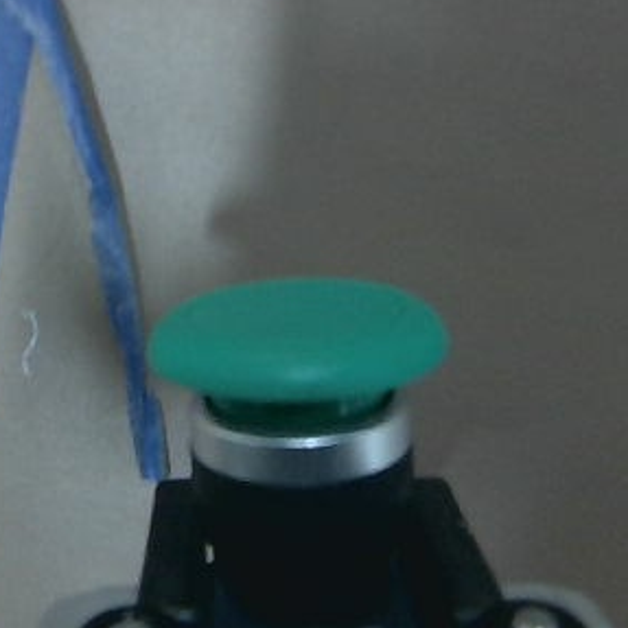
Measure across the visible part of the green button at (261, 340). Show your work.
Physical size: about 4.3 cm
Edges: (154, 336), (445, 349)
Size in the image = sqrt((445 - 154)^2 + (349 - 336)^2) = 291 px
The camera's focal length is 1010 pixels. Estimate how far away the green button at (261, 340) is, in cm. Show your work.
Depth = focal length * physical size / size in the image = 1010 * 4.3 / 291 = 14.9 cm
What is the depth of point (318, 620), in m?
0.13
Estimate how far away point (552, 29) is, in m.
0.17
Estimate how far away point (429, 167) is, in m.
0.18
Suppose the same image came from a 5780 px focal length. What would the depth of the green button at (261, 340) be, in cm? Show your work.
Depth = focal length * physical size / size in the image = 5780 * 4.3 / 291 = 85.4 cm
